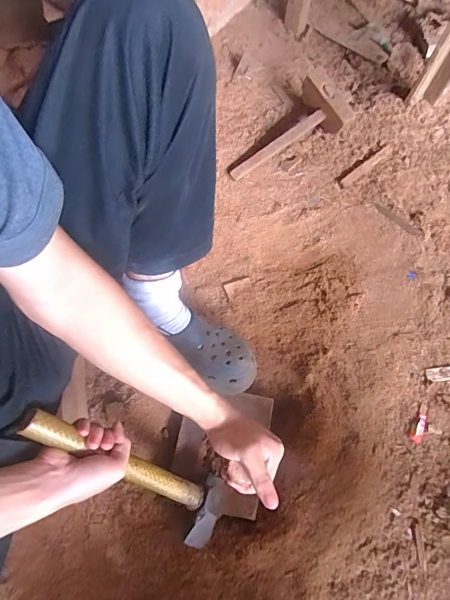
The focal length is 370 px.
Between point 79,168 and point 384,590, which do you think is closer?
point 79,168

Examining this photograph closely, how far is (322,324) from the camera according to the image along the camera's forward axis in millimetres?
668

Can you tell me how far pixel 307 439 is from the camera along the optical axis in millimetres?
587

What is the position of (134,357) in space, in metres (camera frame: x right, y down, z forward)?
(-0.088, 0.056, 0.363)

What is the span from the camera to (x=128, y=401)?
60.6 cm

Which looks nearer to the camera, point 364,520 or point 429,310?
point 364,520

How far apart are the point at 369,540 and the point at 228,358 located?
13.69 inches

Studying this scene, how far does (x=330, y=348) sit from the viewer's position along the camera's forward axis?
2.112 feet

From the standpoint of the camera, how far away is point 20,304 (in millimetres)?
319

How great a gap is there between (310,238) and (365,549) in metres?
0.533

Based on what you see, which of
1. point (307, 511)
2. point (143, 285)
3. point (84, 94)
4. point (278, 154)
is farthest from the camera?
point (278, 154)

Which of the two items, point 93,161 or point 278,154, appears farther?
point 278,154

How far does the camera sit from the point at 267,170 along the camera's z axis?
0.777 m

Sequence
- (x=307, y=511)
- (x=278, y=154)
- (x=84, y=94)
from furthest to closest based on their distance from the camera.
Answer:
(x=278, y=154), (x=307, y=511), (x=84, y=94)

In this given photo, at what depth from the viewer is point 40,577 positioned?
1.787 ft

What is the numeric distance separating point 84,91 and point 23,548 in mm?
621

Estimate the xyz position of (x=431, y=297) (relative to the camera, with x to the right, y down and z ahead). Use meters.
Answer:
(0.394, -0.005, 0.713)

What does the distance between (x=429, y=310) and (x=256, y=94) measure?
23.58 inches

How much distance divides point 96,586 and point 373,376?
53.3 cm

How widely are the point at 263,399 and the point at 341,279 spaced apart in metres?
0.275

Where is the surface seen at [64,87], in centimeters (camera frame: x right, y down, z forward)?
(-12.9, -17.0, 30.0)

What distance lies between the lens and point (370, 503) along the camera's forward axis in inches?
22.58

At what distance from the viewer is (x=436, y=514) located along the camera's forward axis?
58.2 centimetres
